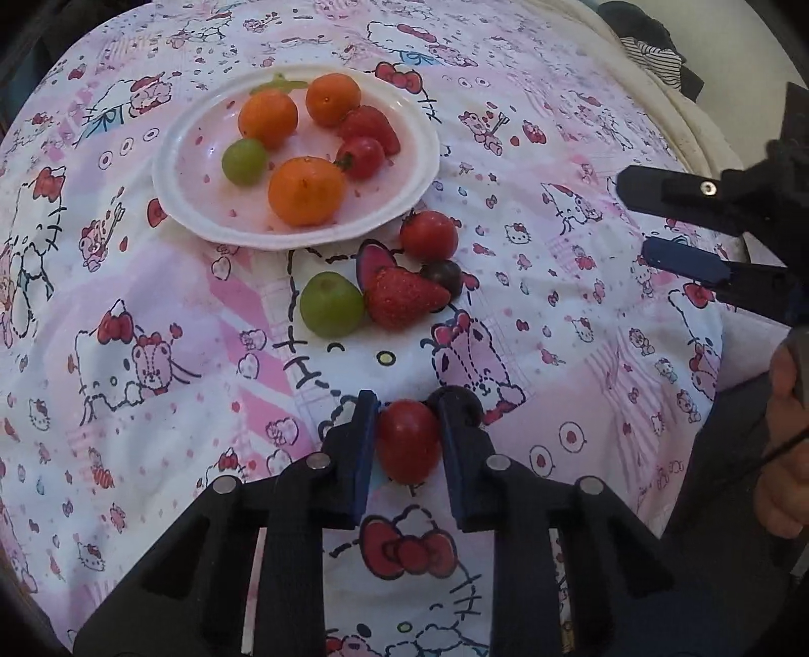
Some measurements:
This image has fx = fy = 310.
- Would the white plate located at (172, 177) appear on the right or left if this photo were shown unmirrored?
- Left.
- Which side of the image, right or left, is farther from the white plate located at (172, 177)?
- Right.
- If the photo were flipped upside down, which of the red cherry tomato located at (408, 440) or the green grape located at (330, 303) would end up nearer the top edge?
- The red cherry tomato.
